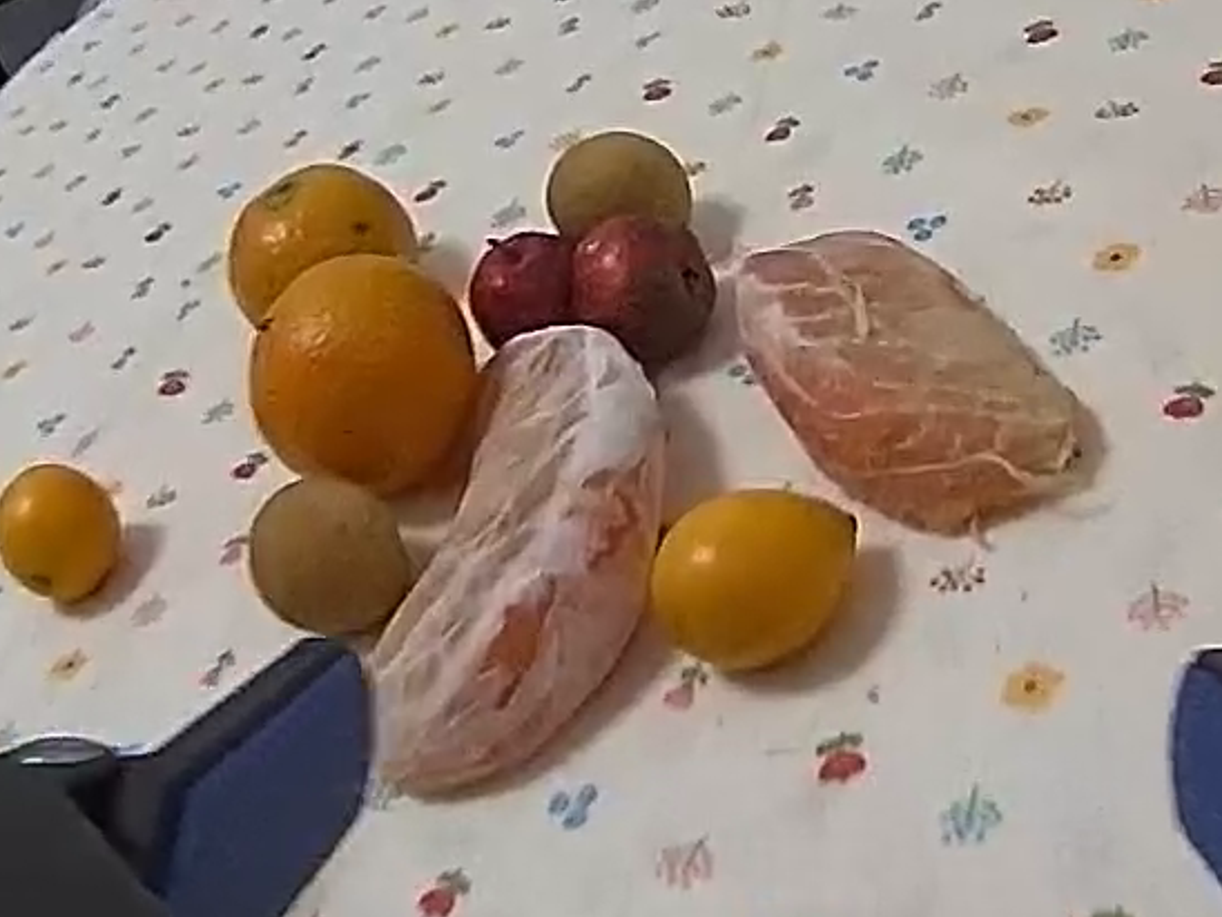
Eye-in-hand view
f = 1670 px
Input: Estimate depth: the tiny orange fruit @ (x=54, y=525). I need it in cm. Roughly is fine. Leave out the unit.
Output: 28
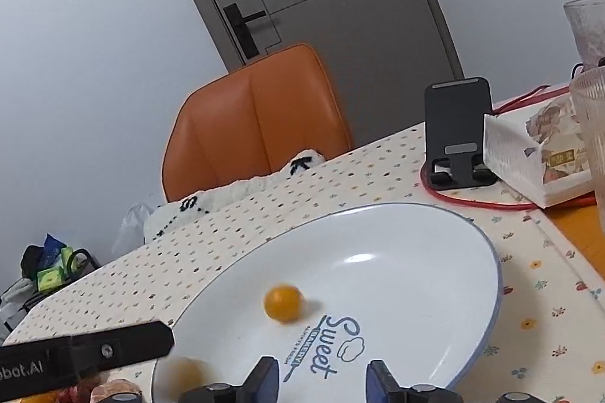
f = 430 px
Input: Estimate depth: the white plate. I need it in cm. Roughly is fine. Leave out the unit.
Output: 27
